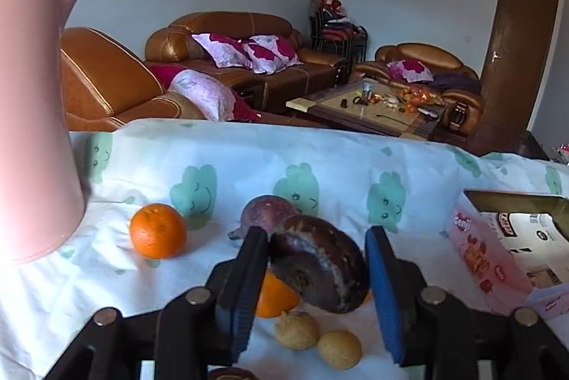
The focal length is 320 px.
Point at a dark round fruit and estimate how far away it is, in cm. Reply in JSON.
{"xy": [319, 262], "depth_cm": 10.3}
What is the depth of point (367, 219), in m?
0.309
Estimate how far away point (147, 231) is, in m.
0.204
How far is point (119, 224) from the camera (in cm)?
23.3
